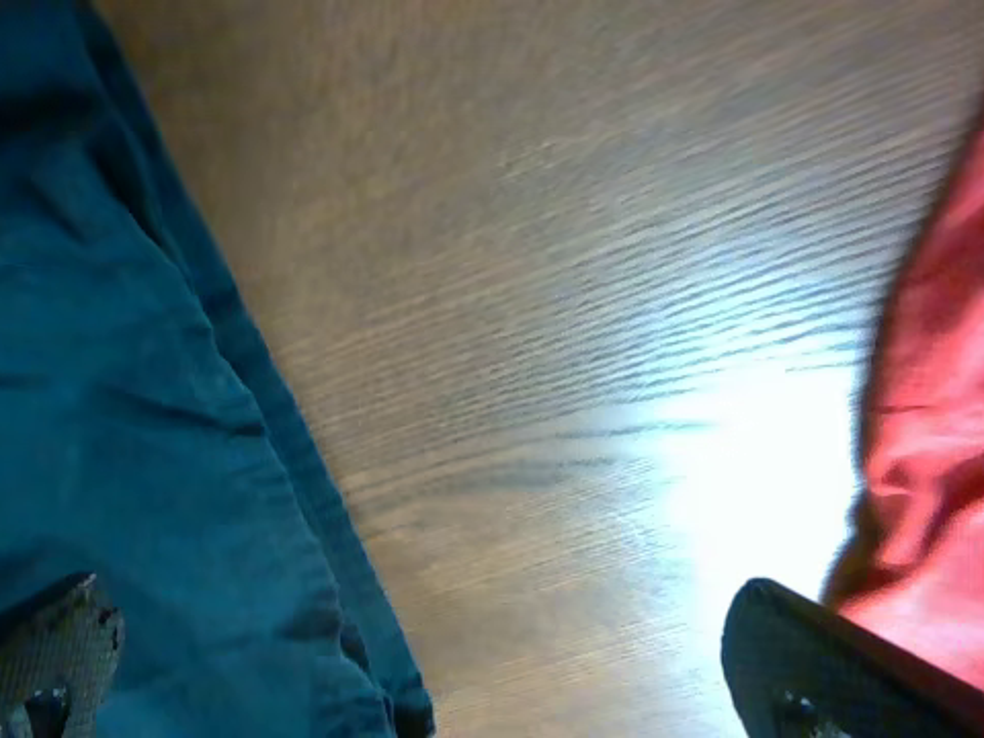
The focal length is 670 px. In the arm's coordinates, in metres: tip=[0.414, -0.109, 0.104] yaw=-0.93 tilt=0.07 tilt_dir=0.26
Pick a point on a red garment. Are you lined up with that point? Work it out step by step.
Red garment: pixel (972, 443)
Going straight down, the gripper lands at: (411, 354)
Gap right in the picture ≈ 0.168 m
Gap up in the picture ≈ -0.026 m
Picture right, in the arm's axes = (cos(yaw), sin(yaw)) = (cos(-0.93), sin(-0.93)) = (0.598, -0.802)
Picture up, in the arm's axes = (-sin(yaw), cos(yaw)) = (0.802, 0.598)
Move = gap right × picture right + gap up × picture up = 0.168 × (0.598, -0.802) + (-0.026) × (0.802, 0.598) = (0.080, -0.150) m
Goal = tip + move = (0.414, -0.109) + (0.080, -0.150) = (0.494, -0.259) m
Length of the move = √(0.080² + (-0.150)²) = 0.170 m
Lined up (within 0.02 m)? 0.170 ≥ 0.02, so no
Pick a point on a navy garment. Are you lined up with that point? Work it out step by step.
Navy garment: pixel (39, 429)
Going straight down, the gripper lands at: (411, 354)
Gap right in the picture ≈ -0.115 m
Gap up in the picture ≈ -0.025 m
Picture right, in the arm's axes = (cos(yaw), sin(yaw)) = (cos(-0.93), sin(-0.93)) = (0.598, -0.802)
Picture up, in the arm's axes = (-sin(yaw), cos(yaw)) = (0.802, 0.598)
Move = gap right × picture right + gap up × picture up = -0.115 × (0.598, -0.802) + (-0.025) × (0.802, 0.598) = (-0.089, 0.077) m
Goal = tip + move = (0.414, -0.109) + (-0.089, 0.077) = (0.325, -0.032) m
Length of the move = √((-0.089)² + 0.077²) = 0.118 m
Lined up (within 0.02 m)? 0.118 ≥ 0.02, so no
